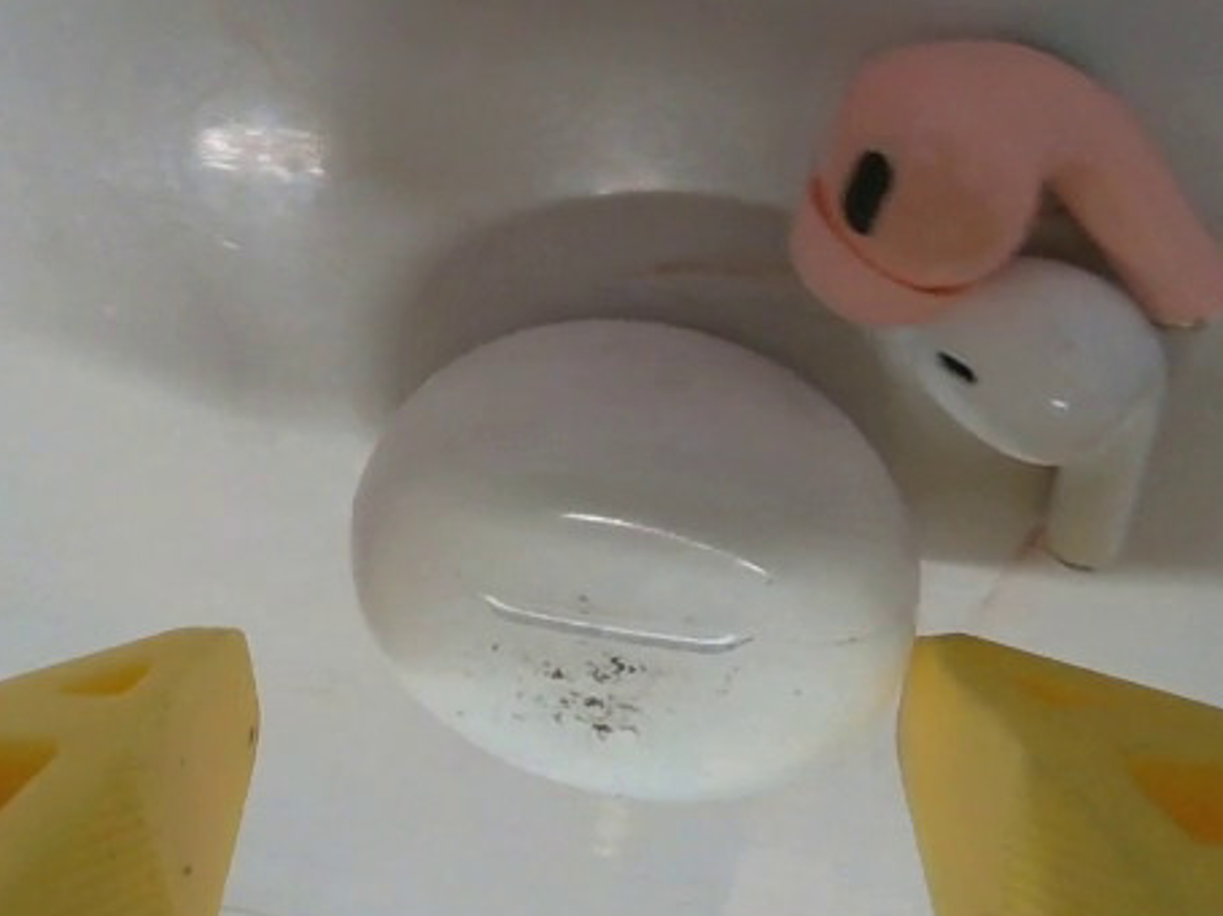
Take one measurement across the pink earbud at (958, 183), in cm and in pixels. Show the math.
Physical size ≈ 2.5 cm
Endpoints: (812, 183), (1175, 183)
Size in the image = 1175 − 812 = 363 px
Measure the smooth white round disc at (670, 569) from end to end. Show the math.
Physical size ≈ 4.7 cm
Endpoints: (366, 476), (909, 643)
Size in the image = √((909 − 366)² + (643 − 476)²) = 568 px
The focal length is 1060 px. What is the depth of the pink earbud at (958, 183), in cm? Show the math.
Depth = focal length × physical size ÷ size in the image = 1060 × 2.5 ÷ 363 = 7.3 cm
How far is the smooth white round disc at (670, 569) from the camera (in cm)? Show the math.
Depth = focal length × physical size ÷ size in the image = 1060 × 4.7 ÷ 568 = 8.8 cm
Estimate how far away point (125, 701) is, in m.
0.075
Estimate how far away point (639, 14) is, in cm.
7.7
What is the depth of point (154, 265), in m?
0.099
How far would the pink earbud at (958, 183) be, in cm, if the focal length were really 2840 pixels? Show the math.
Depth = focal length × physical size ÷ size in the image = 2840 × 2.5 ÷ 363 = 19.6 cm
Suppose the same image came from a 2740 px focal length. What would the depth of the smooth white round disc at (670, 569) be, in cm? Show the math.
Depth = focal length × physical size ÷ size in the image = 2740 × 4.7 ÷ 568 = 22.7 cm
